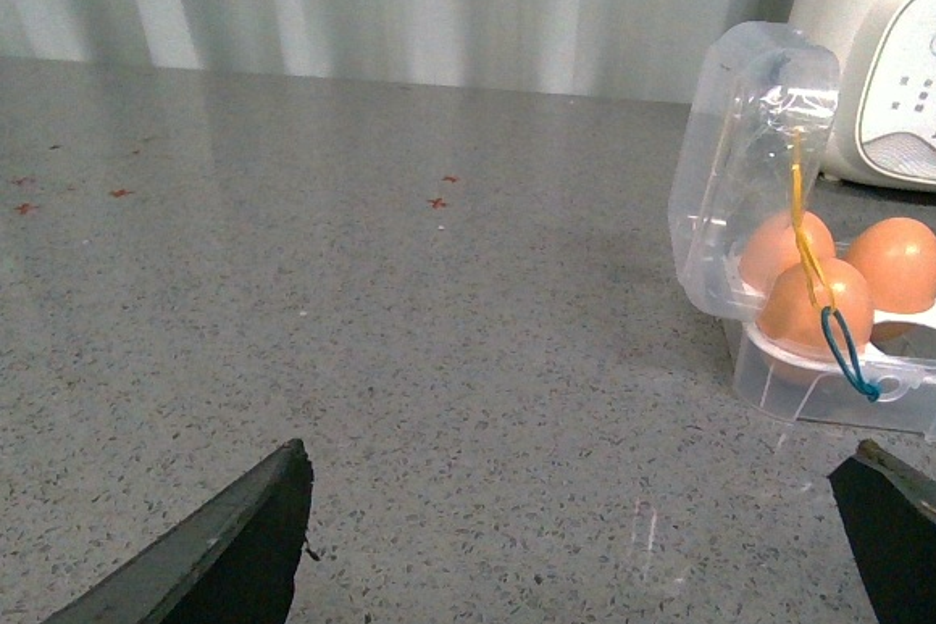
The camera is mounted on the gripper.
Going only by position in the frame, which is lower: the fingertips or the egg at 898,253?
The fingertips.
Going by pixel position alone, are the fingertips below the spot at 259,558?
No.
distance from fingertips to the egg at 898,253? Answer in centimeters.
24.1 cm.
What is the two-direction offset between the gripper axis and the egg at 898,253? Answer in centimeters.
Right 15.7 cm / down 4.1 cm.
